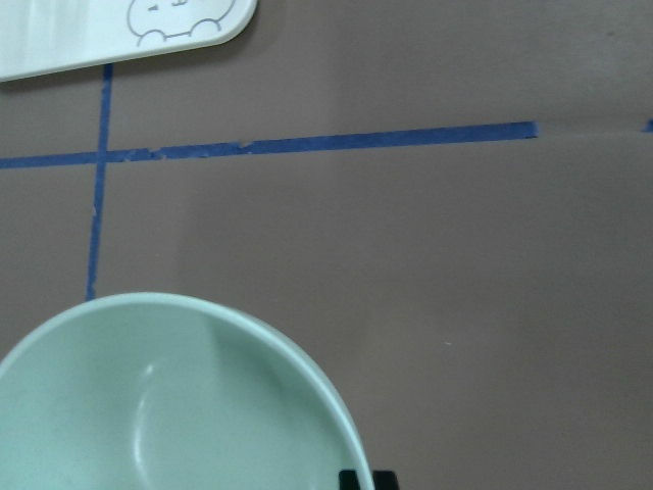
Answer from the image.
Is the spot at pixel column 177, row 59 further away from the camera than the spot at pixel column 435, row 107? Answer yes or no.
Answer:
Yes
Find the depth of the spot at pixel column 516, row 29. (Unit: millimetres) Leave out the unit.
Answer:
279
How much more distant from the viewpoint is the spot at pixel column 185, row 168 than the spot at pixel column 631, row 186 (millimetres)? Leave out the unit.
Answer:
103
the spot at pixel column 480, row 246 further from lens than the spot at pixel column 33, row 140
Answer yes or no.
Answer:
No
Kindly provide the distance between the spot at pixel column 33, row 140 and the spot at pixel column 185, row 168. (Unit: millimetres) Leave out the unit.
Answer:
167
